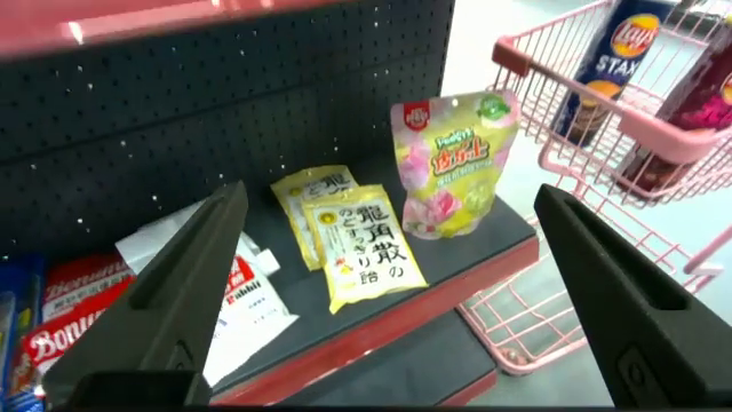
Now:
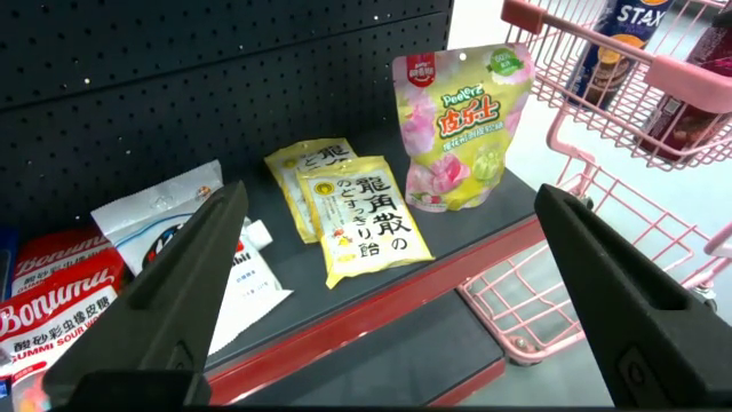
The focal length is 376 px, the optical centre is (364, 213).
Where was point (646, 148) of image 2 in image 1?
[622, 186]
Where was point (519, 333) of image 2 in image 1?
[511, 346]
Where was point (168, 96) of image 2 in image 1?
[185, 134]
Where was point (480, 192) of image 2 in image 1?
[472, 221]
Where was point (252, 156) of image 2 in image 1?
[259, 183]
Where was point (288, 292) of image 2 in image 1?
[295, 317]
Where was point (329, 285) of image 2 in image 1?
[332, 311]
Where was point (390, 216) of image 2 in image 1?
[388, 245]
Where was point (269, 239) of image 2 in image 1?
[277, 266]
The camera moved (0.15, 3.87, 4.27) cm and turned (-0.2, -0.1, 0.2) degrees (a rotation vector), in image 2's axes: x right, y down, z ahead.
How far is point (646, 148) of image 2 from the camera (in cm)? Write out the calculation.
In image 1: (622, 186)
Lens distortion: small
Without the rotation = (622, 186) rotated by (0.2, 0.1, -0.2) degrees = (623, 184)
Disparity in y = 184 - 148 = 36 px
Pixels from centre = 184 - 213 = -29 px
Depth = (focal length * move down - pixels from centre * move ahead) / disparity = (376 * 3.87 - (-29) * 4.27) / 36 = (1455.12 - (-123.83)) / 36 = 1578.95 / 36 = 43.9 cm
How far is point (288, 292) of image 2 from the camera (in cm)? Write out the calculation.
In image 1: (295, 317)
Lens distortion: small
Without the rotation = (295, 317) rotated by (0.2, 0.1, -0.2) degrees = (296, 316)
Disparity in y = 316 - 292 = 24 px
Pixels from centre = 316 - 213 = 103 px
Depth = (focal length * move down - pixels from centre * move ahead) / disparity = (376 * 3.87 - 103 * 4.27) / 24 = (1455.12 - 439.81) / 24 = 1015.31 / 24 = 42.3 cm
